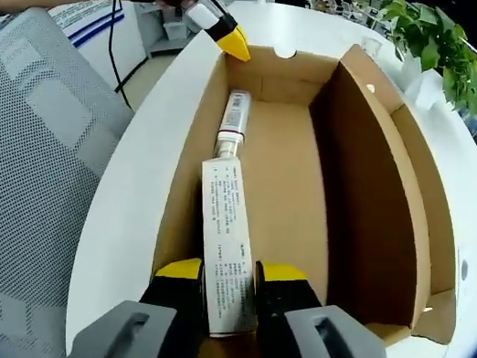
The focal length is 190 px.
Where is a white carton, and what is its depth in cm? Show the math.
Position in the image: (226, 235)
Endpoints: (205, 248), (250, 246)
Span in the image = sqrt((250 - 205)^2 + (248 - 246)^2) = 45 px
Real span ≈ 2.5 cm
Distance = focal length * real span / span in the image = 190 * 2.5 / 45 = 10.6 cm
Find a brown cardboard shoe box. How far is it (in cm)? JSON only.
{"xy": [345, 199], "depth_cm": 17.0}
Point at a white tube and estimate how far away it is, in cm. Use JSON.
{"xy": [232, 130], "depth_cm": 20.0}
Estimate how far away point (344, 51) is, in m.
0.441
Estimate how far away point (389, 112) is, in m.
0.231
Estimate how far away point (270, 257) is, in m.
0.156
